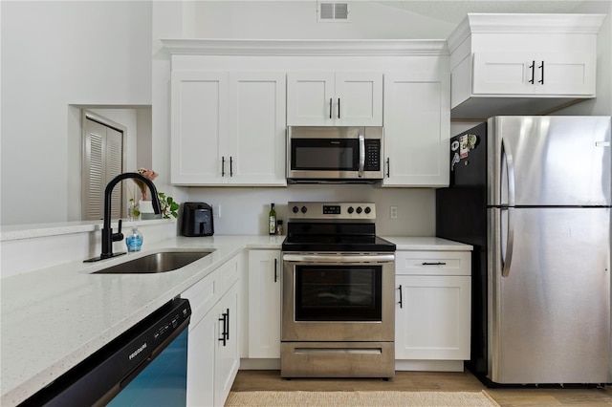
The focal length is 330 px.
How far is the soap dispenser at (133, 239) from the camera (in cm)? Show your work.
Endpoints: (135, 226), (135, 252)
True size: about 13.8 cm
Size in pixels = 252 - 226 = 26 px
Depth = focal length * true size / size in pixels = 330 * 13.8 / 26 = 175.2 cm
